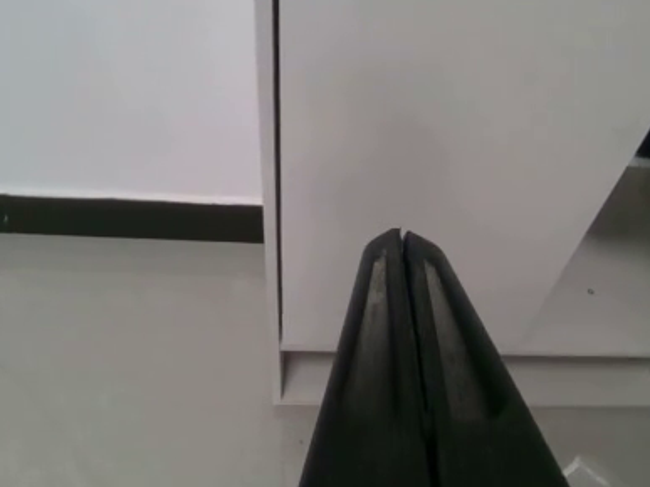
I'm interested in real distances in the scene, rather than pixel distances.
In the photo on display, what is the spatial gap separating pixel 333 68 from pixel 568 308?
0.45 metres

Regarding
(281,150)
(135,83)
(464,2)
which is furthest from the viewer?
(135,83)

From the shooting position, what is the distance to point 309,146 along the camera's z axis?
1.258 ft

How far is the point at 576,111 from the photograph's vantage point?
0.37 m

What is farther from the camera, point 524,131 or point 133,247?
point 133,247

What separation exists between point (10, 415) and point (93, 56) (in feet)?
1.42

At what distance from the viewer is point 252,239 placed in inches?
32.07

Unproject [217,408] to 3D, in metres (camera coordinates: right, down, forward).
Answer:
(-0.134, 0.207, 0.674)

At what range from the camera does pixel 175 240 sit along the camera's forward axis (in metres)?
0.81

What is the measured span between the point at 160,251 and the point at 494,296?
1.627 feet

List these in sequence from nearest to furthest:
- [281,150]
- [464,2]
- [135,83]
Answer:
1. [464,2]
2. [281,150]
3. [135,83]

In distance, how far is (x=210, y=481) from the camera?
2.037 feet

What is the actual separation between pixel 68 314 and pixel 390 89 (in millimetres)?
579

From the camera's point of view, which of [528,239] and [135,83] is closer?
[528,239]

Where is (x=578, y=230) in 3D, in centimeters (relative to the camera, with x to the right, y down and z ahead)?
(21.5, -1.1, 45.0)

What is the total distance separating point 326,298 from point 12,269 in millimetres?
512

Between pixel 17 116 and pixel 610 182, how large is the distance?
675mm

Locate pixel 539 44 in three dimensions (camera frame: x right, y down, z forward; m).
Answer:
(0.132, -0.123, 0.332)

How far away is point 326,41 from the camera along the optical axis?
12.95 inches

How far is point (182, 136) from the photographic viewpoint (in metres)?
0.72

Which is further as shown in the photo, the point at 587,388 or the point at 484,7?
the point at 587,388

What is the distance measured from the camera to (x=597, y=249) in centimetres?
68.4

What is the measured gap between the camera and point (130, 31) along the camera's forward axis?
623 mm
